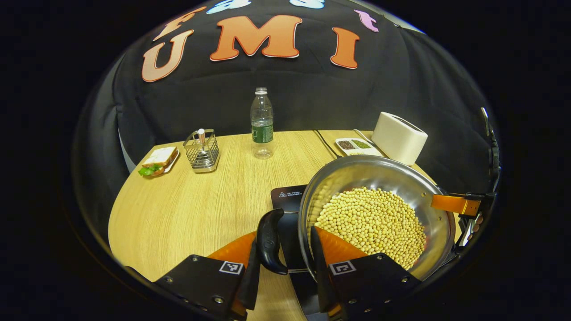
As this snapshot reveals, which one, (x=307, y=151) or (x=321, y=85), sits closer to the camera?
(x=307, y=151)

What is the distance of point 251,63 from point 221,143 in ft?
1.326

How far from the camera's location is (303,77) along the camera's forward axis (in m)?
0.525

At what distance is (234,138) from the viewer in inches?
21.35

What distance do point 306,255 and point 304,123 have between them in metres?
0.691

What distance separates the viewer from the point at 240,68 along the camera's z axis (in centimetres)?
45.0

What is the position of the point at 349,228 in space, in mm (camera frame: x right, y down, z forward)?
(99, 114, 180)

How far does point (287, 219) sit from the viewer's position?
209 millimetres

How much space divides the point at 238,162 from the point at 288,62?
20.11 inches

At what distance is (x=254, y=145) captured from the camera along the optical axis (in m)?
0.416

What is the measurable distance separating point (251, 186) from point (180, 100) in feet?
1.933

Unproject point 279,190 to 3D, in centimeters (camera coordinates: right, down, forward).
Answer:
(-0.9, 5.7, 26.0)

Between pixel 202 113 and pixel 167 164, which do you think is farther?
pixel 202 113

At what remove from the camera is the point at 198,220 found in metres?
0.243

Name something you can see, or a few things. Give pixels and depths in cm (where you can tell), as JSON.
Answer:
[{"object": "wire holder", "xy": [202, 151]}, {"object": "wooden table", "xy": [192, 209], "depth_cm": 26.3}, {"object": "black induction cooktop", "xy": [287, 200], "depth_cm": 24.0}, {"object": "plate", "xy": [170, 165], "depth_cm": 36.3}, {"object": "steel pot", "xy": [379, 176], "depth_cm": 23.8}, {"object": "water bottle", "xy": [262, 122]}]

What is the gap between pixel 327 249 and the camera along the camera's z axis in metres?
0.091

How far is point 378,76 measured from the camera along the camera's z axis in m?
0.515

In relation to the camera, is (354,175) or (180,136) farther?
(180,136)
